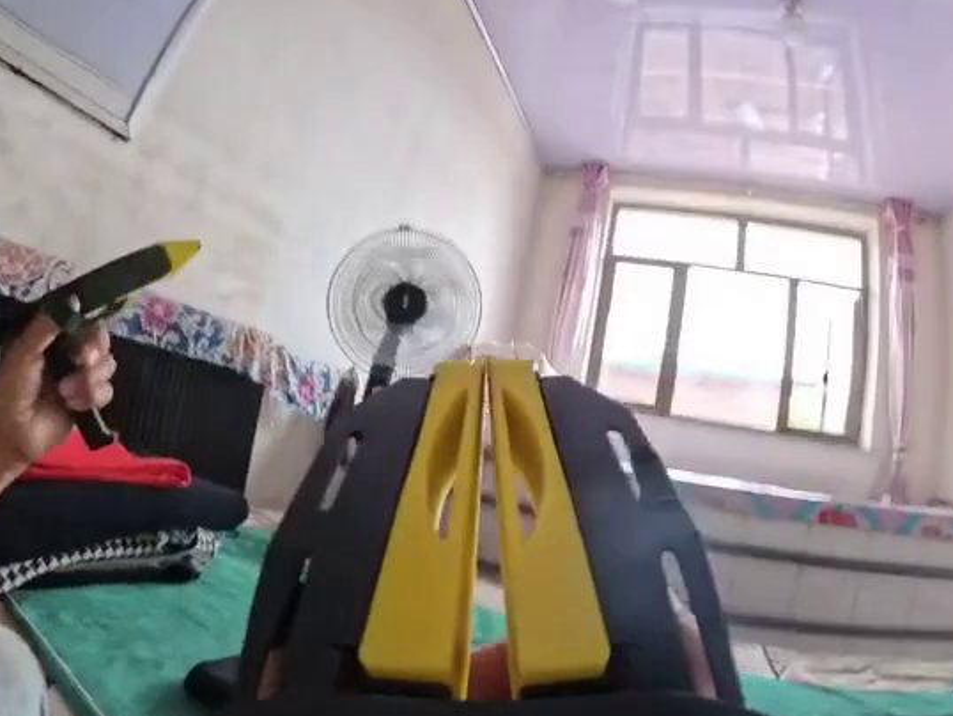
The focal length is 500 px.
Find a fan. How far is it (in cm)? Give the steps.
Position in the image: (404, 298)
Endpoints: (337, 338), (469, 266)
Span in pixels = √((469 - 337)² + (338 - 266)²) = 150 px
Actual span ≈ 67.6 cm
Depth = focal length × actual span / span in pixels = 500 × 67.6 / 150 = 225.3 cm
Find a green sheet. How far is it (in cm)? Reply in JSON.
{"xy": [121, 658], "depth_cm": 61.8}
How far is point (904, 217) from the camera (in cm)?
435.4
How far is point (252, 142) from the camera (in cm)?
208.2
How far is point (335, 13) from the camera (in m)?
2.360
